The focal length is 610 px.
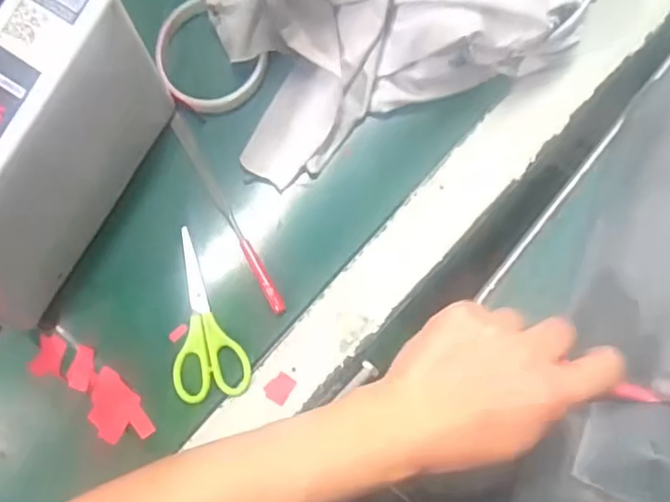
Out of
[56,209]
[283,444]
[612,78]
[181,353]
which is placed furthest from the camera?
[612,78]

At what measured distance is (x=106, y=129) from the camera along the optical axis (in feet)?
1.331

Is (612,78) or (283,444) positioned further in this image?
(612,78)

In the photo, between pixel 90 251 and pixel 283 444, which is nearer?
pixel 283 444

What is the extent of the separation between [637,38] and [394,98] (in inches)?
6.52

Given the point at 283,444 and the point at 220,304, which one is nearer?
the point at 283,444

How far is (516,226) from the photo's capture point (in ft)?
1.562

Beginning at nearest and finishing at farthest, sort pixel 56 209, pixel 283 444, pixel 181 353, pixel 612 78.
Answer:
pixel 283 444, pixel 56 209, pixel 181 353, pixel 612 78

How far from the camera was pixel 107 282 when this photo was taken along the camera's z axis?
0.461 meters

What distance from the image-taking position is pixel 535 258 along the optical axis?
0.470 meters

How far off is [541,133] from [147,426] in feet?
1.154

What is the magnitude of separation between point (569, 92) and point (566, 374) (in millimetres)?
253

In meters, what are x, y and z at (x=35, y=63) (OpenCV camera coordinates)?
(-0.165, -0.102, 0.331)

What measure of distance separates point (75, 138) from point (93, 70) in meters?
0.045

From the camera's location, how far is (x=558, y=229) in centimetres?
47.1

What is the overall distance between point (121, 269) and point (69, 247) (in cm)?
4.5

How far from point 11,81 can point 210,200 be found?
0.171 meters

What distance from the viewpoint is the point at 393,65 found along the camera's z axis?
0.466 metres

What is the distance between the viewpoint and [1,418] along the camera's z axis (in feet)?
4.143

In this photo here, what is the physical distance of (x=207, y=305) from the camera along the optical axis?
0.450 metres

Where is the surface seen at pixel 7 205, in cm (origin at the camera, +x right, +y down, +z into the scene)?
(-20.5, -2.9, 36.2)

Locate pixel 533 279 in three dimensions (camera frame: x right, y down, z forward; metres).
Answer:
(0.133, 0.024, 0.466)

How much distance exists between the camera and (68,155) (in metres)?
0.383
